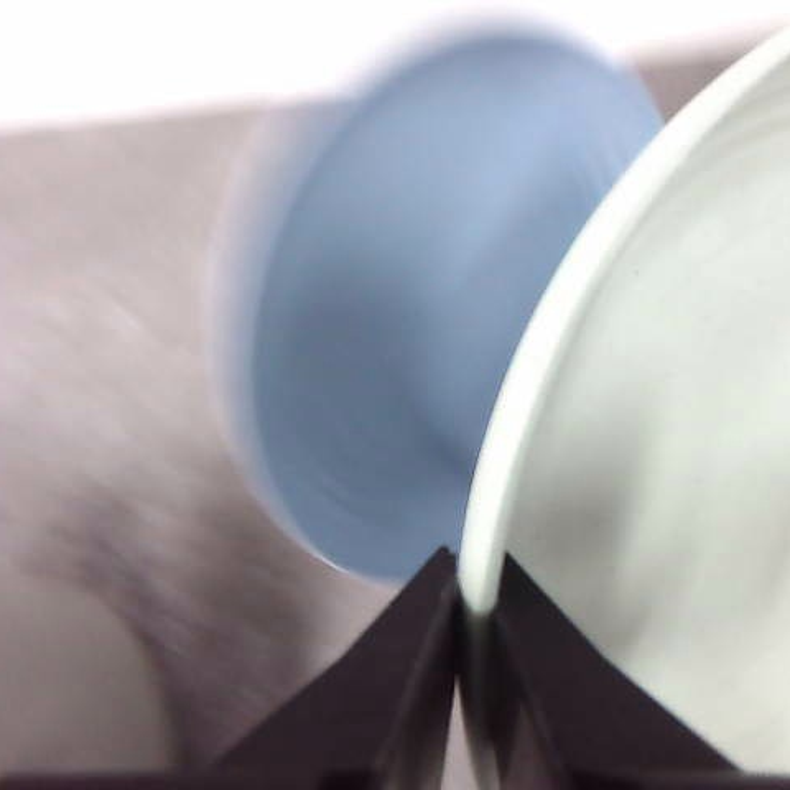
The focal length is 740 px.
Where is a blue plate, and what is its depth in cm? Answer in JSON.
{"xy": [394, 275], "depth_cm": 26.5}
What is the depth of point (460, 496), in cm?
31.4
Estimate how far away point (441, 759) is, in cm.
10.1
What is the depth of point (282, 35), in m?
0.534
